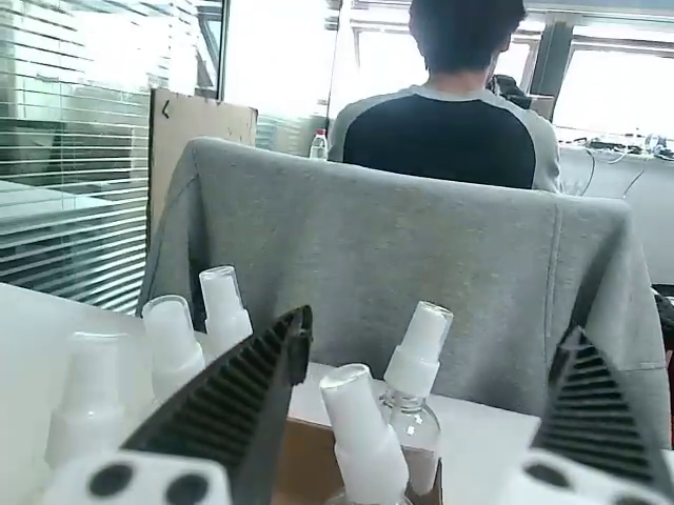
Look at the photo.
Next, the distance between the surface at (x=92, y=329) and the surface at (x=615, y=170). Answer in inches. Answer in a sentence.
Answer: A straight line from the surface at (x=92, y=329) to the surface at (x=615, y=170) would be 78.5 inches long.
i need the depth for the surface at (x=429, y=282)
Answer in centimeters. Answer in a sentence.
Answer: Relative to the camera, the surface at (x=429, y=282) sits at a depth of 45.8 centimeters.
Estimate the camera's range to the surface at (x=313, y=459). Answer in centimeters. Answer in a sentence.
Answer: The camera is separated from the surface at (x=313, y=459) by 30.7 centimeters.
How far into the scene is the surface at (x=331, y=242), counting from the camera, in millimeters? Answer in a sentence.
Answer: In camera coordinates, the surface at (x=331, y=242) has a depth of 477 millimeters.
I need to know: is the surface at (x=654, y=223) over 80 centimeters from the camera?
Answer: Yes.
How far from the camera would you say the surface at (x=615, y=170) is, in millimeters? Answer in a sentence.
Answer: The camera is separated from the surface at (x=615, y=170) by 1912 millimeters.
